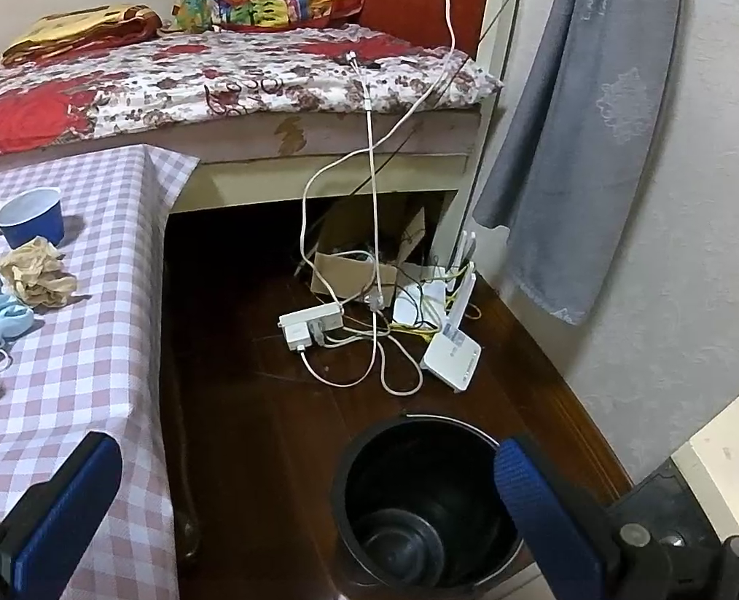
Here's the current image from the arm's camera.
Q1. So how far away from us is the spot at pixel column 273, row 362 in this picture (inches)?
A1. The spot at pixel column 273, row 362 sits about 35.4 in away.

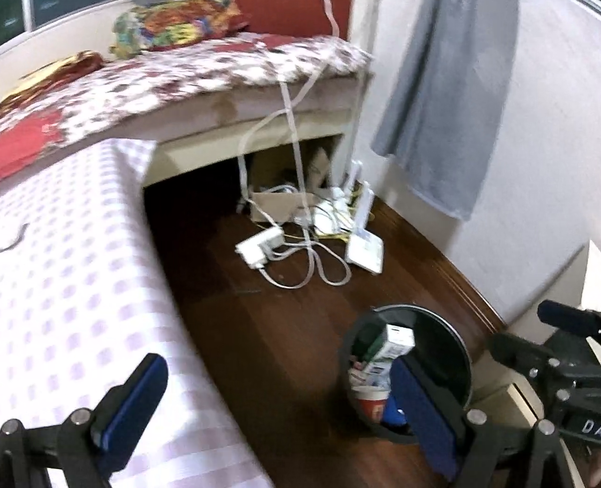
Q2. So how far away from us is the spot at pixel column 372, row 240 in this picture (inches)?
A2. The spot at pixel column 372, row 240 sits about 34.7 in away.

